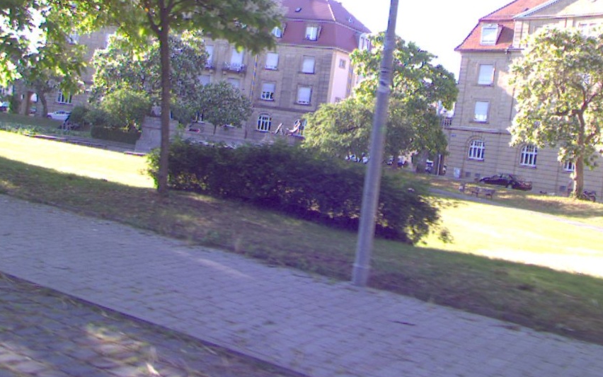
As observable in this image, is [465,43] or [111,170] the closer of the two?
[111,170]

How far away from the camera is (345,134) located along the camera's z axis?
50215mm

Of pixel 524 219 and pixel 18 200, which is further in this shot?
pixel 524 219

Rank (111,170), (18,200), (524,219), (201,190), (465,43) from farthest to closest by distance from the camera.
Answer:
(465,43), (524,219), (111,170), (201,190), (18,200)

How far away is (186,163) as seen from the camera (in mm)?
12903

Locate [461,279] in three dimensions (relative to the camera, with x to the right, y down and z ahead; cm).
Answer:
(170, 92, 735)

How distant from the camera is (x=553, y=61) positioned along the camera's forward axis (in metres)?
41.9

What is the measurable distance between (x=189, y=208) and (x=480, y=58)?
71.5m

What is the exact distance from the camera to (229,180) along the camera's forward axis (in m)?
12.8

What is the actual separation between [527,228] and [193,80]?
184ft

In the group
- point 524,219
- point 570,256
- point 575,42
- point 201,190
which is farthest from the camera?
point 575,42

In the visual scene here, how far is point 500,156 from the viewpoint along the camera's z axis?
74.3 m

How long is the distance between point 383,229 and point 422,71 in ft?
175

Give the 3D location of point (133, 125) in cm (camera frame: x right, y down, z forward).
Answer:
(-1848, -672, 7792)

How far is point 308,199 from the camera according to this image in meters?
11.0

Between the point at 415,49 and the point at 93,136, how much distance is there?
1241 inches

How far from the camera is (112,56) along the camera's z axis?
263ft

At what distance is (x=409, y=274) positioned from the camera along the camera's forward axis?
24.5 feet

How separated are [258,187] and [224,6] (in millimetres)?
2958

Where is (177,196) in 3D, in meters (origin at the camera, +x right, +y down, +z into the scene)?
(-1.95, 0.12, 11.20)

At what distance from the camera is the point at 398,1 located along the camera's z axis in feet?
23.3

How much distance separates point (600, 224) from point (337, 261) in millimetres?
34224

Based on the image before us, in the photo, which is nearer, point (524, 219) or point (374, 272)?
point (374, 272)
